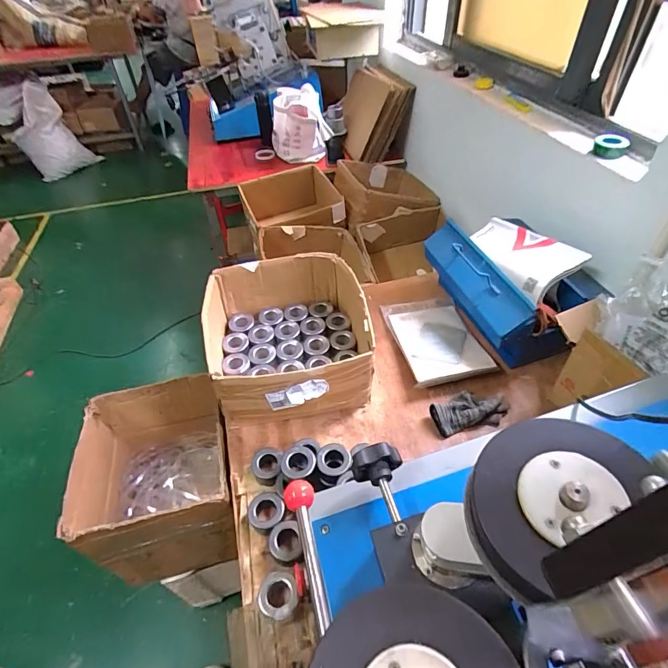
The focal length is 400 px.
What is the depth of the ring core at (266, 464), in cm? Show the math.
Endpoints: (267, 447), (267, 486)
Real size ≈ 7.3 cm
Apparent size = 486 − 447 = 39 px
Distance from the camera = focal length × real size / apparent size = 400 × 7.3 / 39 = 74.9 cm
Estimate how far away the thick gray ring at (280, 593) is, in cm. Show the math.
Endpoints: (278, 571), (278, 621)
Real size ≈ 7.7 cm
Apparent size = 621 − 571 = 50 px
Distance from the camera = focal length × real size / apparent size = 400 × 7.7 / 50 = 61.6 cm
